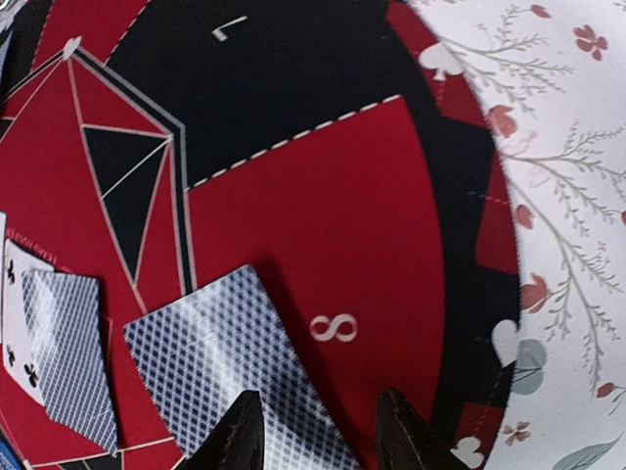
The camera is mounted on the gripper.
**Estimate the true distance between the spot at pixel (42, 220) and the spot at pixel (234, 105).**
Roughly 0.119 m.

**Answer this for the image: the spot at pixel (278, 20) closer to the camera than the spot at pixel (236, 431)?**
No.

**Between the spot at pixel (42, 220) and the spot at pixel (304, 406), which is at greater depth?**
The spot at pixel (42, 220).

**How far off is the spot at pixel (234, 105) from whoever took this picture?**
Roughly 0.108 m.

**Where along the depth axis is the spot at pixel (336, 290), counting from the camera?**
Roughly 0.098 m.

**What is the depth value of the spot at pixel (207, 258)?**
Roughly 0.108 m.

